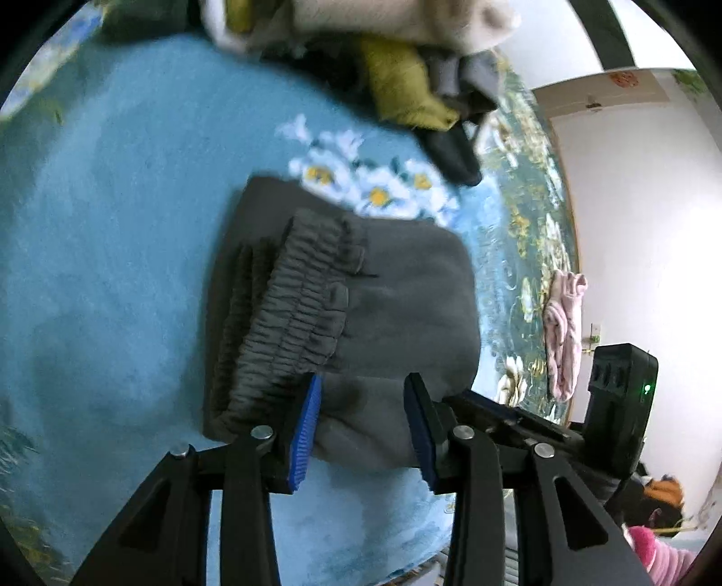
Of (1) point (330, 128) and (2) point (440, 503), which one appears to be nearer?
(1) point (330, 128)

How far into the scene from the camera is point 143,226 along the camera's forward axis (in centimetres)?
13.0

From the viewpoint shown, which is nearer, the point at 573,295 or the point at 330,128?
the point at 330,128

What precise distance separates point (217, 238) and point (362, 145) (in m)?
0.165

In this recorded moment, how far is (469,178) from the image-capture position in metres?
0.303

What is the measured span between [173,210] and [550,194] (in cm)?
97.8

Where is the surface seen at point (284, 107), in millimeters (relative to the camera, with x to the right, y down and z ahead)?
(-64, -171, 185)

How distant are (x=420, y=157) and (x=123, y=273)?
31.1 centimetres

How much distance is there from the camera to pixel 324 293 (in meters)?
0.132

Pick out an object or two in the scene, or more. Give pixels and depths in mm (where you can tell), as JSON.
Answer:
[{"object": "ribbed elastic waistband", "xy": [297, 311], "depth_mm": 125}, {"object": "pink garment", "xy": [562, 334], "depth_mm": 516}, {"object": "folded dark grey garment", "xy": [361, 316], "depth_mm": 145}, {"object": "blue floral cloth", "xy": [112, 271]}]

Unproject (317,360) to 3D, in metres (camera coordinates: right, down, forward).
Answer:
(-0.020, 0.025, 0.130)

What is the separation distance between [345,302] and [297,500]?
17.8 cm

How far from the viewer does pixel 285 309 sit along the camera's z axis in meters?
0.123

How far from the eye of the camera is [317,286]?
13.0 cm

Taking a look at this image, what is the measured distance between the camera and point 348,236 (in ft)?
0.467

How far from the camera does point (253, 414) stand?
0.117m

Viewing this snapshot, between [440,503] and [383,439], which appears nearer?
[383,439]

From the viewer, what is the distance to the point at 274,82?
0.176 metres
